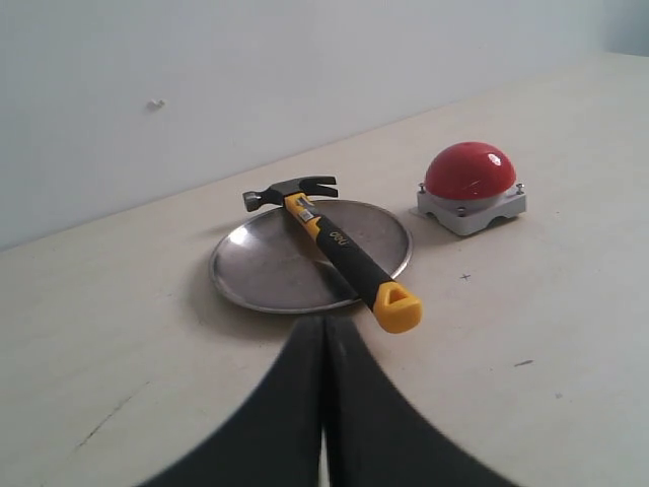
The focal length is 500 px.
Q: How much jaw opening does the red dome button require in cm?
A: About 8.8 centimeters.
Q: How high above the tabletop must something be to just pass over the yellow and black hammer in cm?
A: About 5.5 centimeters.
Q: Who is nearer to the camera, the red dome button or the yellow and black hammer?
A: The yellow and black hammer.
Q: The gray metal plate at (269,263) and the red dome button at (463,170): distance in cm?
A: About 22.0 centimeters.
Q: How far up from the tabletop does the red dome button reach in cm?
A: About 7.4 centimeters.
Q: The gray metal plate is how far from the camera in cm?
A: About 51.6 centimeters.
